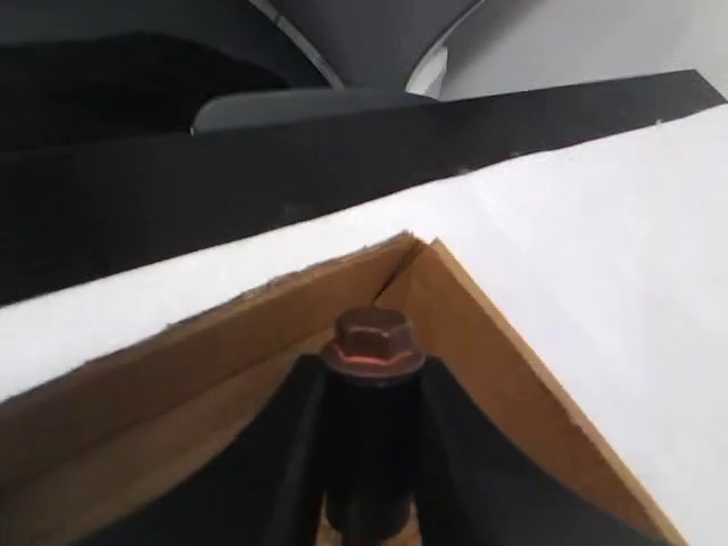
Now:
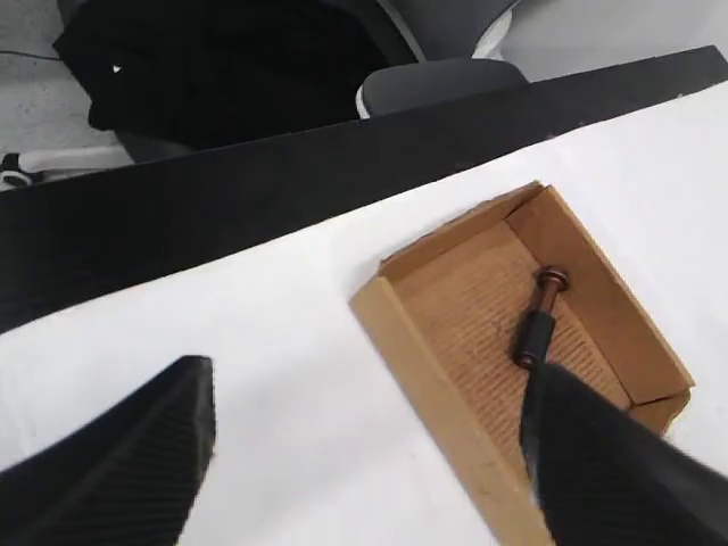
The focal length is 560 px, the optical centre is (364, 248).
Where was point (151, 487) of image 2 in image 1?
on the gripper
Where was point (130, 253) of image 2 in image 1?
out of view
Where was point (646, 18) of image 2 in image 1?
[601, 43]
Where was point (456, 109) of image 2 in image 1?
[306, 132]
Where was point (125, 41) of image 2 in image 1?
out of view
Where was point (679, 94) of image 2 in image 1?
[657, 121]
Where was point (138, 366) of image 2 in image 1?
out of view
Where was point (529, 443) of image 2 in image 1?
on the gripper
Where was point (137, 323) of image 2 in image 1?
out of view
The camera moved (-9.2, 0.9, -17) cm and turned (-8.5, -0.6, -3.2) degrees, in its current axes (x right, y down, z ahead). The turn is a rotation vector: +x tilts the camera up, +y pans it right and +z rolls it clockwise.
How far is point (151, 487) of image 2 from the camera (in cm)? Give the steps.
Same point in image 1: it moves with the camera, so can't triangulate
Estimated depth ≈ 8.8 cm
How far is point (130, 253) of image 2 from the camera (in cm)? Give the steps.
Same point in image 1: out of view, so can't triangulate
Estimated depth ≈ 27.3 cm
